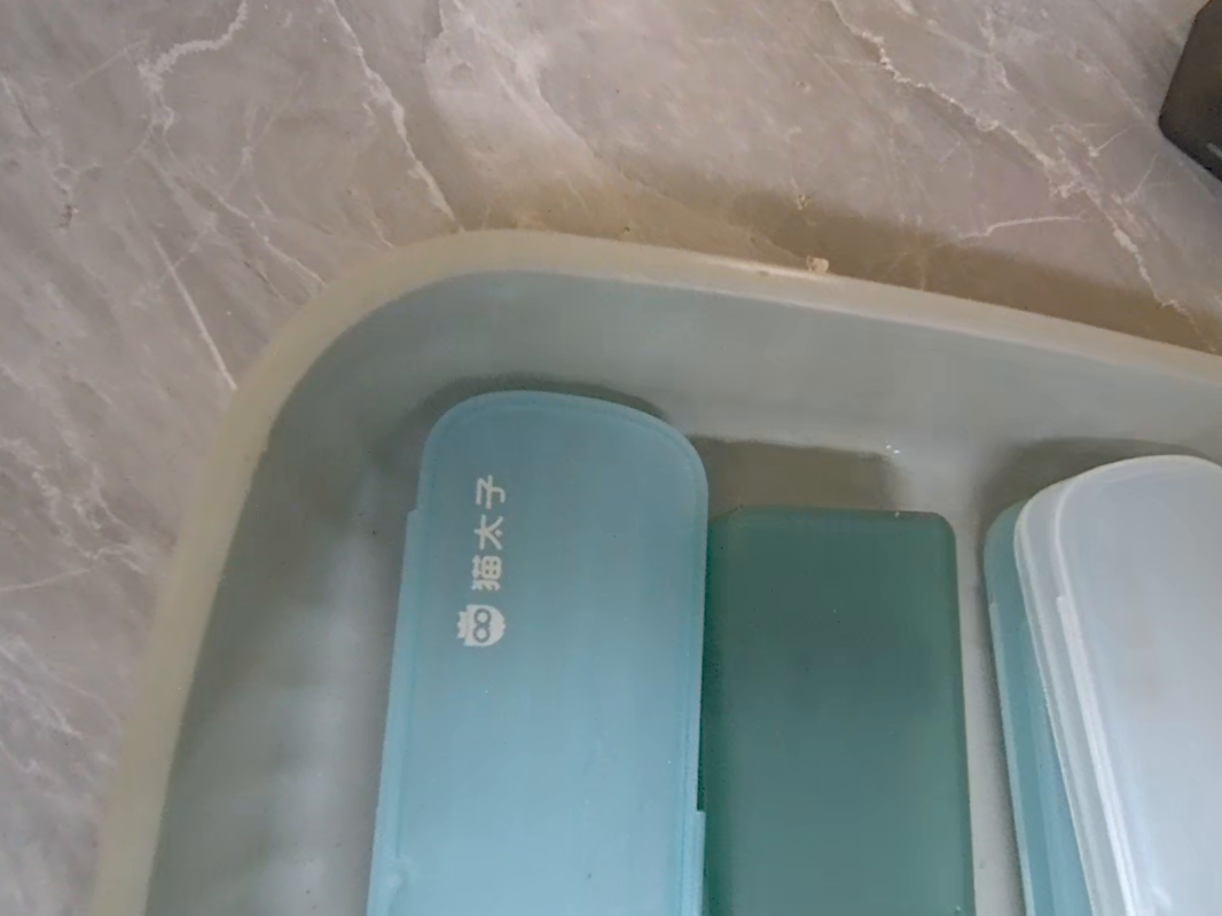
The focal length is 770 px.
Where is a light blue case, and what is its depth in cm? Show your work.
Pixel: (533, 864)
Endpoints: (376, 819), (701, 841)
Apparent size = sqrt((701 - 376)^2 + (841 - 819)^2) = 326 px
Actual size ≈ 7.6 cm
Distance from the camera = focal length * actual size / apparent size = 770 * 7.6 / 326 = 18.0 cm
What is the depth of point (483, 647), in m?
0.18
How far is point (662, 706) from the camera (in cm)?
19.0
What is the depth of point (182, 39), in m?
0.21
